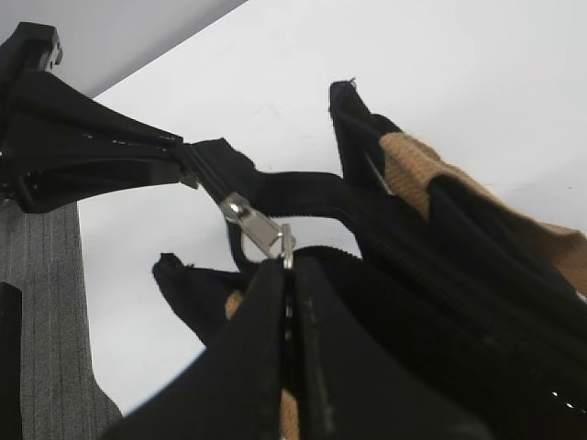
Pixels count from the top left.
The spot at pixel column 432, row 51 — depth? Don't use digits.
thirty-nine centimetres

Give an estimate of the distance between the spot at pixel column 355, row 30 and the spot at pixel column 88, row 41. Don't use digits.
thirty-one centimetres

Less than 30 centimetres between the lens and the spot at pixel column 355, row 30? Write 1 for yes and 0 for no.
0

